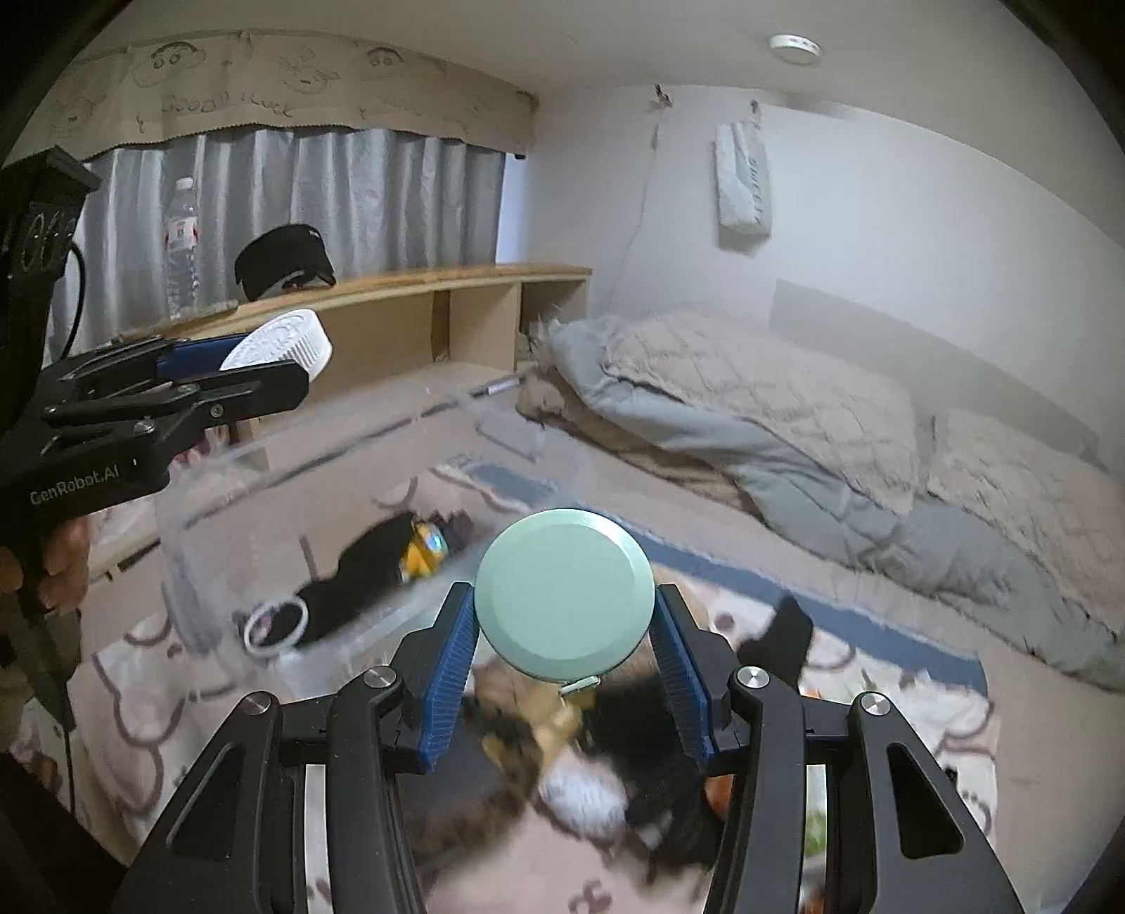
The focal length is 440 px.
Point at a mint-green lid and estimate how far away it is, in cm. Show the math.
Location: (564, 595)
Opposite edges: (476, 583), (652, 608)
Span in pixels = √((652 − 476)² + (608 − 583)²) = 178 px
Physical span ≈ 4.7 cm
Distance = focal length × physical span ÷ span in pixels = 440 × 4.7 ÷ 178 = 11.6 cm
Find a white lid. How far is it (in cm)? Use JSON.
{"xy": [294, 335], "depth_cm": 13.8}
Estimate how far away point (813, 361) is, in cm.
79.2
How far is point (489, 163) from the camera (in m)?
1.070
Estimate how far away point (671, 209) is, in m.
1.020
